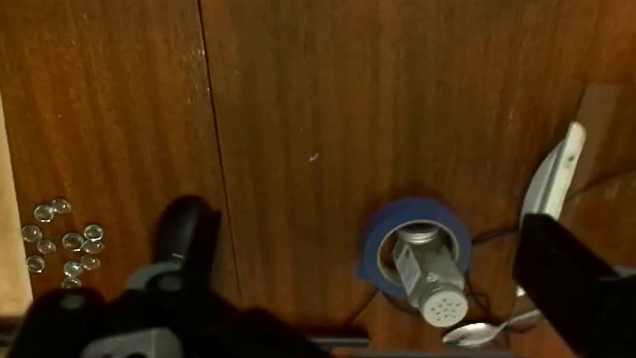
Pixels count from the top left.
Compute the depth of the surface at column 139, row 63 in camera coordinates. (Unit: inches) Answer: Approx. 18.6 in.
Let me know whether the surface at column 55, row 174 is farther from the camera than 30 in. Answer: No.
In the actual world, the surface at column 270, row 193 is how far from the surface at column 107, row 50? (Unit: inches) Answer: Approx. 8.1 in.
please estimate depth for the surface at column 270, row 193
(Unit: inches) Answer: Approx. 21.5 in.
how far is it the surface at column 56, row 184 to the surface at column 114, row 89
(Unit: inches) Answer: Approx. 4.7 in.
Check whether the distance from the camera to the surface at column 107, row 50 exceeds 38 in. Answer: No.
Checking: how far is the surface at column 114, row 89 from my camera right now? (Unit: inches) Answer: Approx. 18.9 in.
